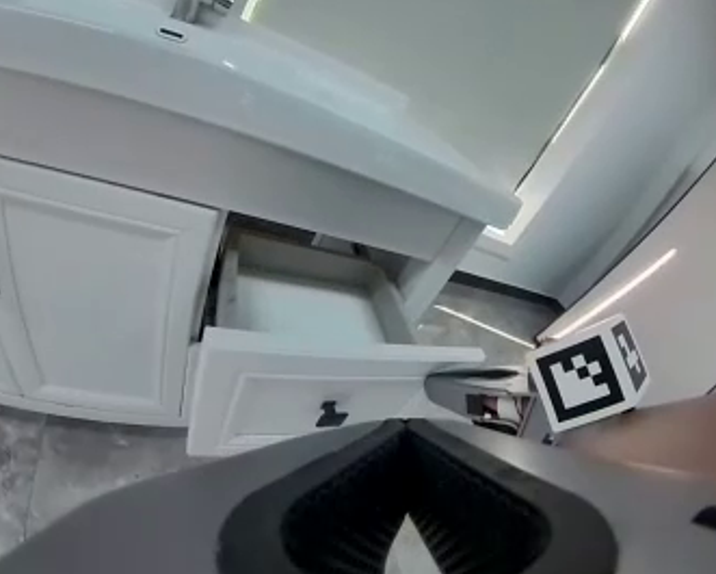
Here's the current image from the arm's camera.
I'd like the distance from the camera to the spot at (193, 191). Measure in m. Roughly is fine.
0.3
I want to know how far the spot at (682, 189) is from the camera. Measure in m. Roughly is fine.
1.7
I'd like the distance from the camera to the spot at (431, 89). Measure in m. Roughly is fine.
1.5
